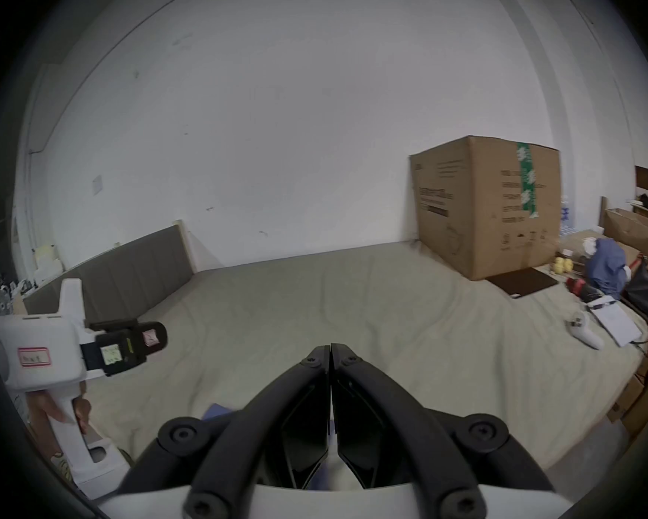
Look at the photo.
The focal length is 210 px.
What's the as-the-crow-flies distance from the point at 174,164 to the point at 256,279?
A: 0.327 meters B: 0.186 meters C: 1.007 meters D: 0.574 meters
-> C
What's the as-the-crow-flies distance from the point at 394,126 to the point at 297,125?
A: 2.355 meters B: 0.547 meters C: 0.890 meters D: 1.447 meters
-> B
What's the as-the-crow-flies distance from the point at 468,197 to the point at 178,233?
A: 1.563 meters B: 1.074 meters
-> A
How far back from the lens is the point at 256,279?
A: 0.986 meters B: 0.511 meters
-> A
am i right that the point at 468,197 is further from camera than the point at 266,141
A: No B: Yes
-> A
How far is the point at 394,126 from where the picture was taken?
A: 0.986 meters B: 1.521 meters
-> A
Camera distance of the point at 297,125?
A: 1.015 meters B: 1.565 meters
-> A
